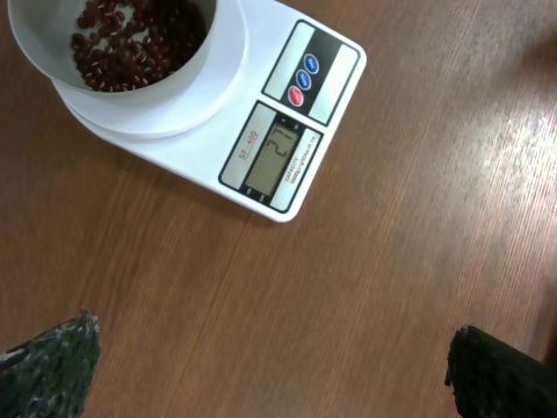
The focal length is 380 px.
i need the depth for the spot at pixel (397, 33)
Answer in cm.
31.3

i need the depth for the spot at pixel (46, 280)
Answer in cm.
27.6

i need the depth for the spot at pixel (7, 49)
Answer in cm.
30.1

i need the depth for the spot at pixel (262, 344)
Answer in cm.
27.4

